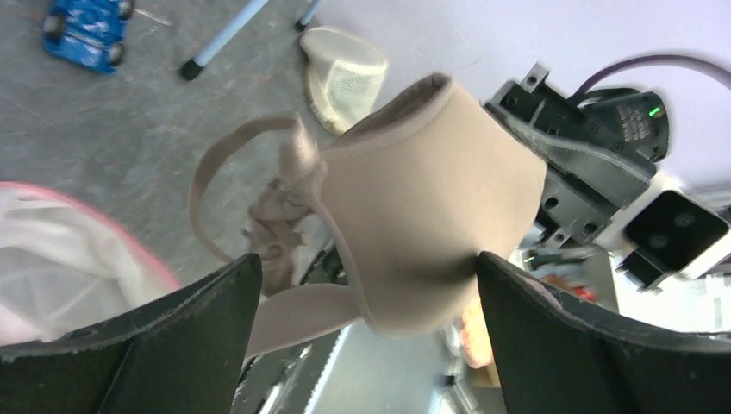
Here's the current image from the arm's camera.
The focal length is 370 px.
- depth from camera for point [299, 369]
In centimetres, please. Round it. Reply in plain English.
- Along the camera's viewing axis, point [299, 369] is 52 centimetres out.
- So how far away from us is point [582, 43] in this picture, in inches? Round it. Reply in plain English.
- From the viewpoint of this photo, point [582, 43] is 26 inches away.
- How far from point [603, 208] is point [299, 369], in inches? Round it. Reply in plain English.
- The estimated distance from point [603, 208] to point [299, 369] is 17 inches.
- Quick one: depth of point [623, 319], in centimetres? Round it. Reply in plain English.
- The camera is separated from point [623, 319] by 8 centimetres.
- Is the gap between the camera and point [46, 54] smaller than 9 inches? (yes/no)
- no
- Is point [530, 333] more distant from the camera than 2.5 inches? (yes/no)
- yes
